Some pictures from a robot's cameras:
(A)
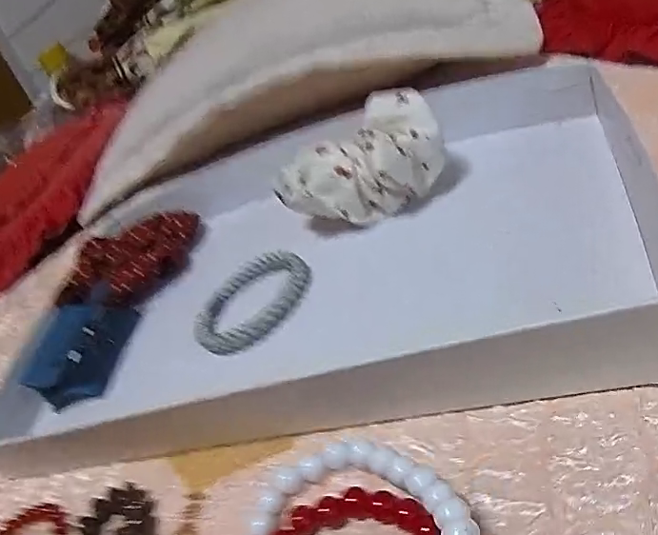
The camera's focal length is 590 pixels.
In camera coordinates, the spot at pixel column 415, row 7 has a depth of 391 mm.
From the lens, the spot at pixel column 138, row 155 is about 510 mm away.
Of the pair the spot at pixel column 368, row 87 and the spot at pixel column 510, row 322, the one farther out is the spot at pixel column 368, row 87.
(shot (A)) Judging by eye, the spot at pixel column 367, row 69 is 409 mm from the camera.
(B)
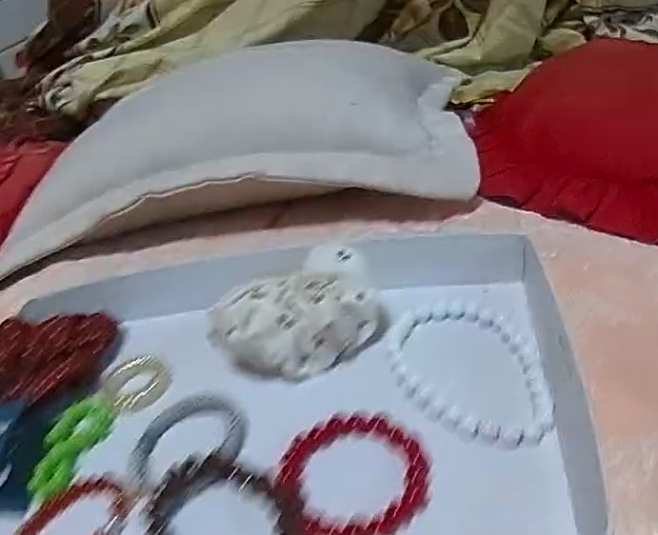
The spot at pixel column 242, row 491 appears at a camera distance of 237 mm.
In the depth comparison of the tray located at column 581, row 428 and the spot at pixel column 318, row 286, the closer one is the tray located at column 581, row 428.
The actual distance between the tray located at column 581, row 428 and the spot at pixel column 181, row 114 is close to 386 mm.
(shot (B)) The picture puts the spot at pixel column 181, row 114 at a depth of 462 mm.
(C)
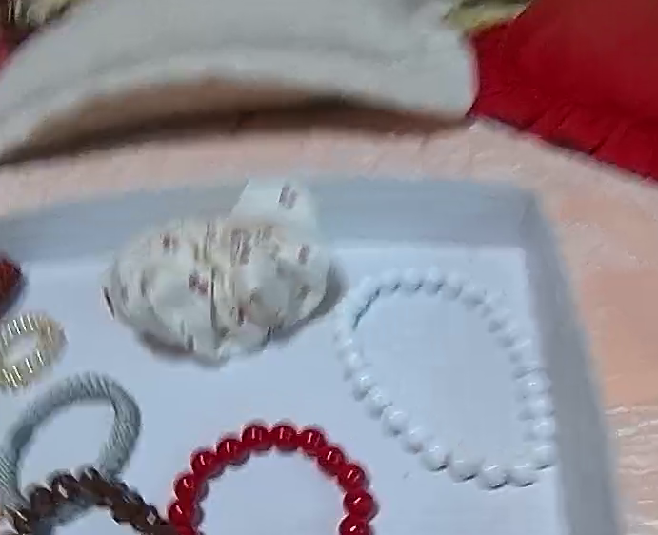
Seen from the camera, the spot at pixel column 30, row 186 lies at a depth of 386 mm.
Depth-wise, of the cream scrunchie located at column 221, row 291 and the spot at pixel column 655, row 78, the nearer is the cream scrunchie located at column 221, row 291.
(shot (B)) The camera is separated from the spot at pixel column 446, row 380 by 275 mm.
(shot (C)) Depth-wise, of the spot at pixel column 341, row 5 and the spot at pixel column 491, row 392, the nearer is the spot at pixel column 491, row 392.
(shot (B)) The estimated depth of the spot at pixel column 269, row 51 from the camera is 527 mm.
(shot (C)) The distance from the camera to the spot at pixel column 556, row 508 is 155 mm.
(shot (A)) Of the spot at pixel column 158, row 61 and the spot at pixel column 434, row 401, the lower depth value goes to the spot at pixel column 434, row 401.
